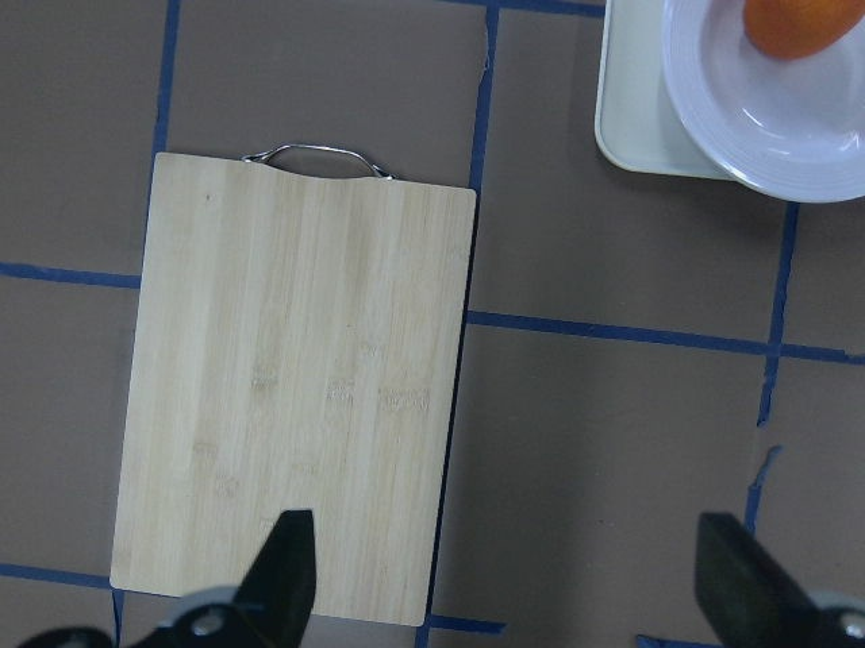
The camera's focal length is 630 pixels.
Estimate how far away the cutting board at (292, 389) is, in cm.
47.5
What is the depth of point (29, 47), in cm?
47.4
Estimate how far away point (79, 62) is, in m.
0.47
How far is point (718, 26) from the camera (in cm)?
46.5
